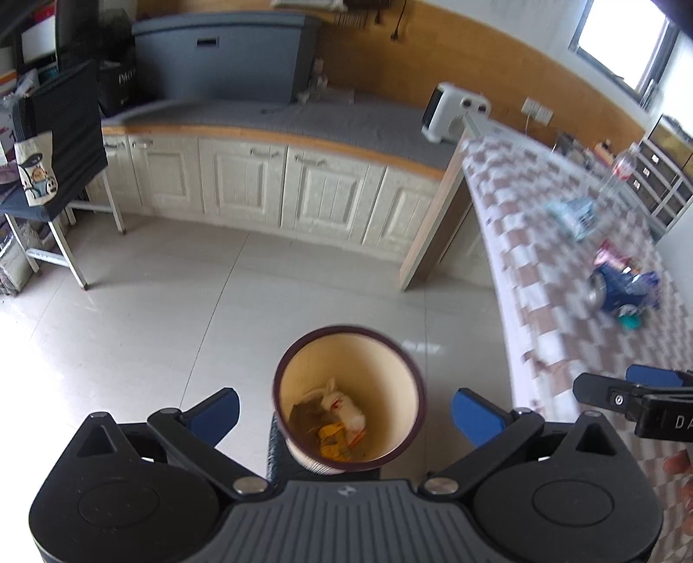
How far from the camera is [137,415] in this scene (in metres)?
0.819

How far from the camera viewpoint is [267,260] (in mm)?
1254

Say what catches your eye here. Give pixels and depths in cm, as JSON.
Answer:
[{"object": "round cream trash bin", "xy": [347, 362], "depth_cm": 63.0}]

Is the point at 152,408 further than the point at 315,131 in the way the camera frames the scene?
No

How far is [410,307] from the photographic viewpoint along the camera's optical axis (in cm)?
126.1

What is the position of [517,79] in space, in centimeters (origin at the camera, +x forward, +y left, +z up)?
(103.4, -79.5, 109.7)

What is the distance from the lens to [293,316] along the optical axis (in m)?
1.134

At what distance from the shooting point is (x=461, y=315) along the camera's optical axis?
1.291 m

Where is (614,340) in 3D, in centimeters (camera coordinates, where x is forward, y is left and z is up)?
(34.4, -38.5, -3.5)

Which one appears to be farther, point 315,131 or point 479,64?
point 479,64

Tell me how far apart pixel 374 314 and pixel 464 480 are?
3.780ft

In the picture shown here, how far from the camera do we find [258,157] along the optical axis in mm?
1014

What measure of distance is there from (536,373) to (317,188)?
3.283 ft

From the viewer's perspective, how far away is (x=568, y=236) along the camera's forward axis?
46.6 cm

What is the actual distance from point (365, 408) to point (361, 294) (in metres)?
0.625

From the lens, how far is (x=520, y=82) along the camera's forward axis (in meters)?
1.045

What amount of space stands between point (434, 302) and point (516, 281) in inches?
35.83

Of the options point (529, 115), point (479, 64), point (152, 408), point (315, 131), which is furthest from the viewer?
point (529, 115)
